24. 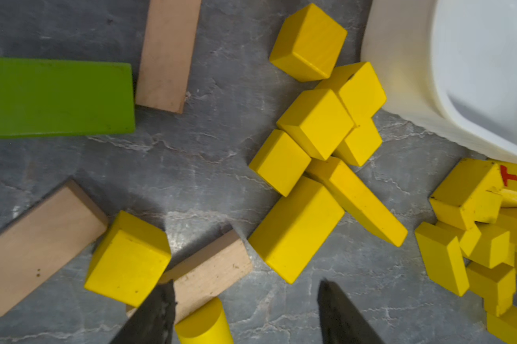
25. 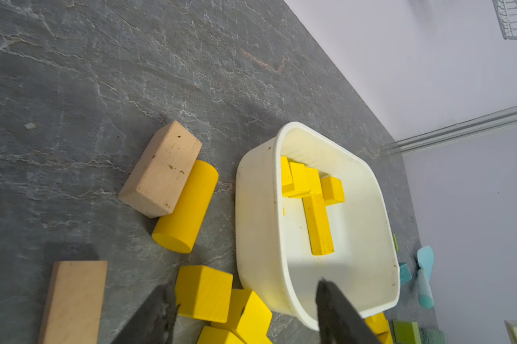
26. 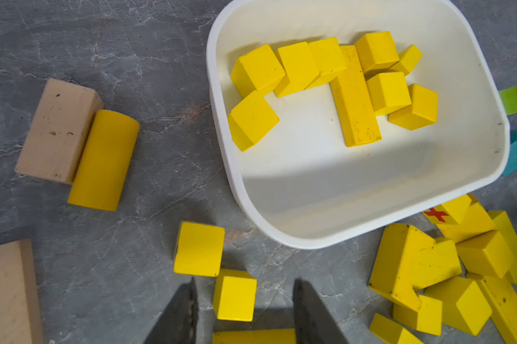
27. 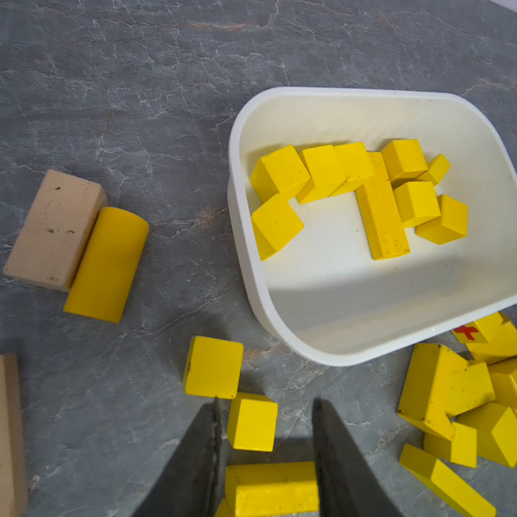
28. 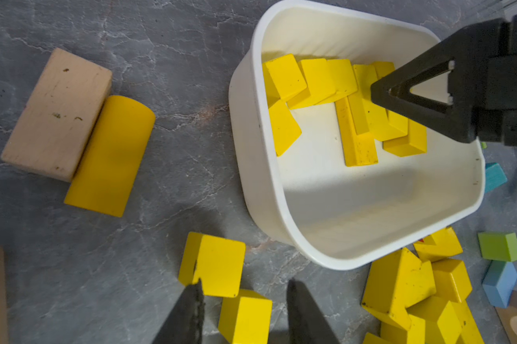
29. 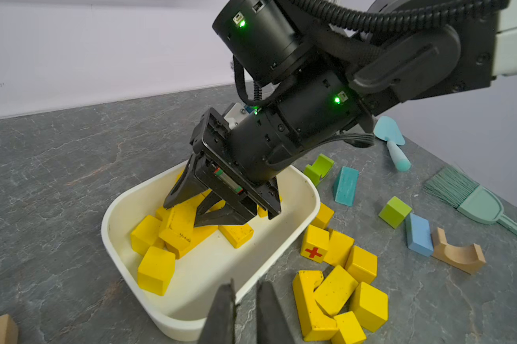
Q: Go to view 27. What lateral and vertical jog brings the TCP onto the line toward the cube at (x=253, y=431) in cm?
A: Left: 0.5 centimetres; down: 7.6 centimetres.
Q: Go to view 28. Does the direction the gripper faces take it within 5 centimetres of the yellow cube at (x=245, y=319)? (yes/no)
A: No.
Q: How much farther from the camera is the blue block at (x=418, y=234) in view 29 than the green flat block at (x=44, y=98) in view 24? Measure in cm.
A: 28.7 centimetres.
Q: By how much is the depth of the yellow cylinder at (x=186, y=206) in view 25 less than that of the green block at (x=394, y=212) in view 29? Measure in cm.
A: 22.2 centimetres.
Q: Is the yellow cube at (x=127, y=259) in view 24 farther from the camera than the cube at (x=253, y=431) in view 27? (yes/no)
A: No.
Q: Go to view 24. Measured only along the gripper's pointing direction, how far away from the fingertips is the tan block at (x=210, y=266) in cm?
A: 5.2 centimetres.
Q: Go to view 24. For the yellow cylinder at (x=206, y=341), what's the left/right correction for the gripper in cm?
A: Left: 1.9 centimetres.
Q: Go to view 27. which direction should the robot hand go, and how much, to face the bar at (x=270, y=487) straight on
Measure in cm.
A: Right: 0.6 centimetres; down: 9.4 centimetres.
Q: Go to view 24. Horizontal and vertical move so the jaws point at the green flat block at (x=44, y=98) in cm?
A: Left: 8.0 centimetres; up: 5.6 centimetres.
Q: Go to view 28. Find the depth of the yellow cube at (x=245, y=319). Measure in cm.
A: 16.1 centimetres.
